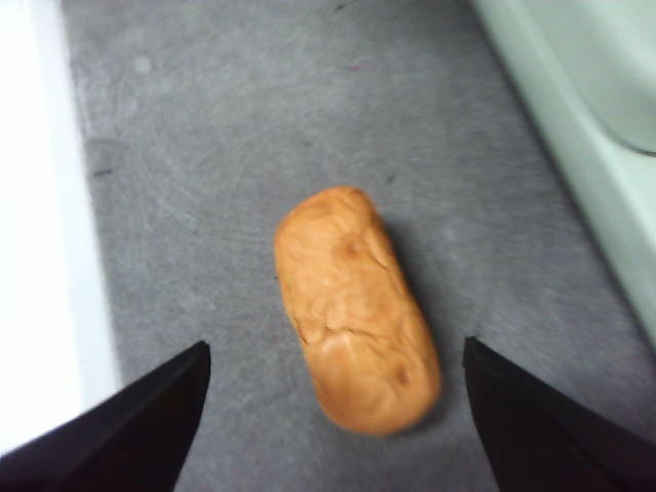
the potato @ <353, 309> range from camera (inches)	6
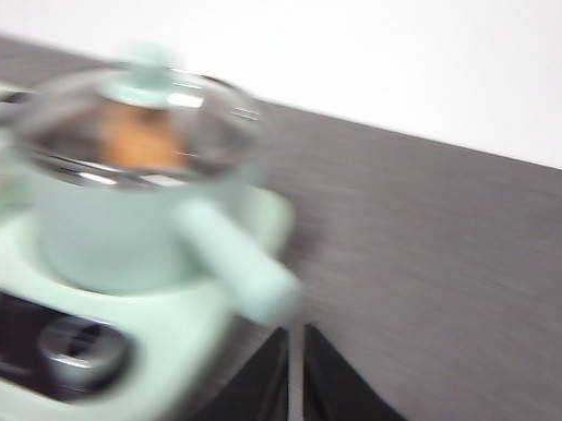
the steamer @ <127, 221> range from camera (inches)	11
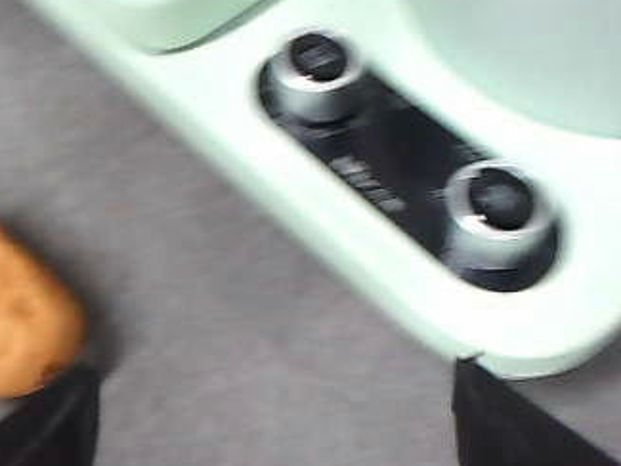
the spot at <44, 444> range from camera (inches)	4
